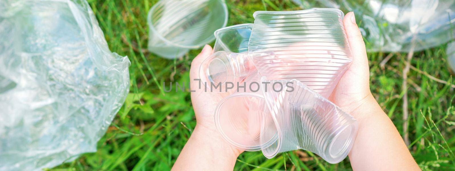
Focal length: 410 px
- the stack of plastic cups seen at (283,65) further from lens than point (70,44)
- no
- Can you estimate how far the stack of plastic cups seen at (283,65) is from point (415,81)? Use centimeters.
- ~30.4 cm
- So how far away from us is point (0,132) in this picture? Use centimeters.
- ~55.7 cm
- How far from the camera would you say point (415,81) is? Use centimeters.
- ~61.5 cm
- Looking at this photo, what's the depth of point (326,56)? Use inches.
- ~15.9 in
